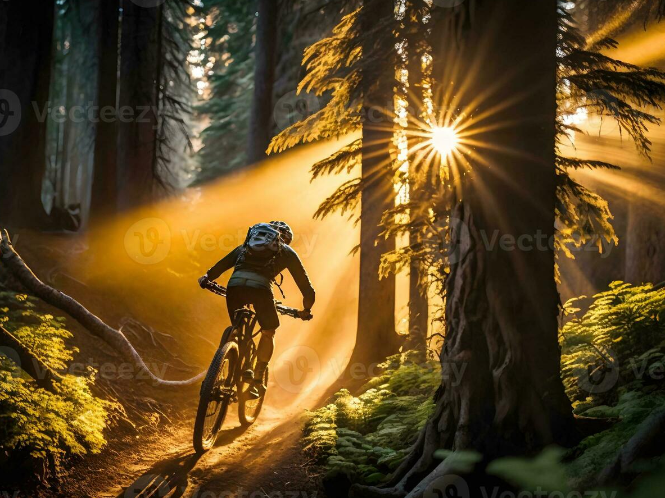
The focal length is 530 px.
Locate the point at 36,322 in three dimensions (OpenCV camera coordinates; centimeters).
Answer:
(-438, 109, 789)

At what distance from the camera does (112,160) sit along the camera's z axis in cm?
1304

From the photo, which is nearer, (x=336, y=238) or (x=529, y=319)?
(x=529, y=319)

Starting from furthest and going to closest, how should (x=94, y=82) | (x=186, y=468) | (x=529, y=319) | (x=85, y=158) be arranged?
(x=85, y=158)
(x=94, y=82)
(x=186, y=468)
(x=529, y=319)

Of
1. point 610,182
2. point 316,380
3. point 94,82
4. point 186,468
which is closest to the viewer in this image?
point 186,468

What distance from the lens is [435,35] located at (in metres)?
7.27

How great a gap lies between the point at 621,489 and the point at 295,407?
706 cm

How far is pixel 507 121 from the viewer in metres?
4.56

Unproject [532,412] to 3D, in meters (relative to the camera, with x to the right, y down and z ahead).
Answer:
(1.57, 1.29, 4.15)

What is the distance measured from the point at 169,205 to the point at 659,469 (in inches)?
569

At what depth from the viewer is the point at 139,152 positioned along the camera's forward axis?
41.7ft

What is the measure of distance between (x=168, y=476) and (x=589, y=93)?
629 centimetres

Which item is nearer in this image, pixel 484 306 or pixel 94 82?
pixel 484 306

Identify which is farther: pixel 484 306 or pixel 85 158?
pixel 85 158

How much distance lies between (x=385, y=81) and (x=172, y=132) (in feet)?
24.3

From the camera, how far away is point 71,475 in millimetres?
5251

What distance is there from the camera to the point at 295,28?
746 inches

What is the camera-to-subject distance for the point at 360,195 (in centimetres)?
959

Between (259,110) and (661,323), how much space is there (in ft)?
57.5

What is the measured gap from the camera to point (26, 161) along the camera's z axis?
11.5m

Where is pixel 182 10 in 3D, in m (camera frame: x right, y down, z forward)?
(-3.97, -6.32, 14.21)

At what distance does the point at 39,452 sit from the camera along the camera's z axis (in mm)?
4841

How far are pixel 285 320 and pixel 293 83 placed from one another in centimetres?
986
